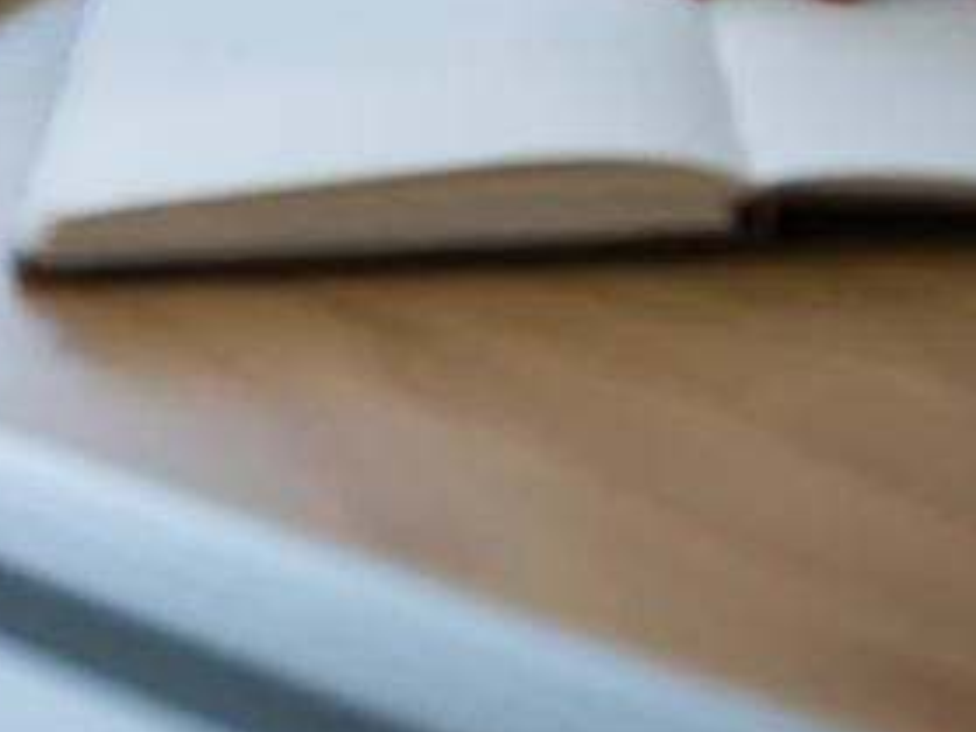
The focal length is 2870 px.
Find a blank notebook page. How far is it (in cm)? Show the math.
Position in the image: (369, 43)
Edges: (75, 57), (704, 29)
Apparent size = √((704 - 75)² + (57 - 29)²) = 630 px
True size ≈ 13.5 cm
Distance from the camera = focal length × true size / apparent size = 2870 × 13.5 / 630 = 61.5 cm
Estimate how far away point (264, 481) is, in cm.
52.0
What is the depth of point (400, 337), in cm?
55.3
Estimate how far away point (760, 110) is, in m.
0.584
